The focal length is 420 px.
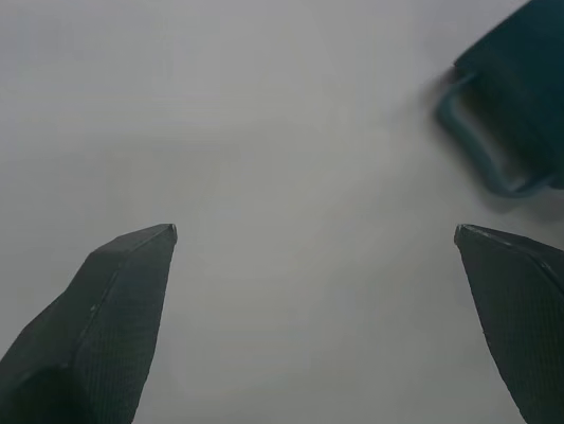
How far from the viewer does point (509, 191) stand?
0.744ft

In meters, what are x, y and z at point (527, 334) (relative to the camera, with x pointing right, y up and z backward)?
(0.044, -0.022, -0.073)

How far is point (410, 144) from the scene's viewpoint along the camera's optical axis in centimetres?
22.4

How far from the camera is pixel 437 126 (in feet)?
0.76

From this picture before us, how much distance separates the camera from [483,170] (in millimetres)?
229

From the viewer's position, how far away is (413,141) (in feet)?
0.74

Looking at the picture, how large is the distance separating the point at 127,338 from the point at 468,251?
0.07 metres

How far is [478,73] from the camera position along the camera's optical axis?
0.754 ft

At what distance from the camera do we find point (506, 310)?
0.08 meters

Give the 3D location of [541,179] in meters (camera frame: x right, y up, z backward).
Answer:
(0.145, 0.018, -0.228)

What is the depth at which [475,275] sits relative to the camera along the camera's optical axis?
0.301 ft

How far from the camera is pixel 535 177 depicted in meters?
0.23

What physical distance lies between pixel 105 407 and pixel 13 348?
1.6 cm

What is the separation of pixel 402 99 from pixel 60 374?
21.7 cm

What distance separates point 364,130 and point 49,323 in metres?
0.19

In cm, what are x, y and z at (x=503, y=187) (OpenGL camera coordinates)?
(12.2, 1.4, -22.7)

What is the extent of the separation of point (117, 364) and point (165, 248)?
0.106ft
